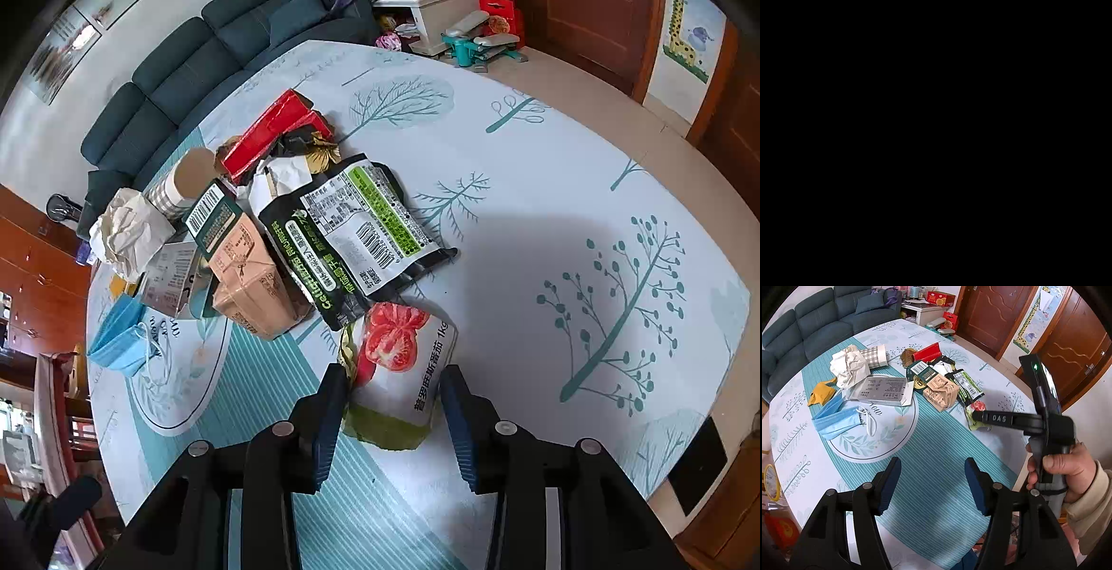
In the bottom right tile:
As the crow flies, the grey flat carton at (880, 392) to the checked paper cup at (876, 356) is 90 millimeters.
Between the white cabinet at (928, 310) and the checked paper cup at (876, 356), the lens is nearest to the checked paper cup.
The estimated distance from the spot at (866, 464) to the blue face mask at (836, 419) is 96 millimeters.
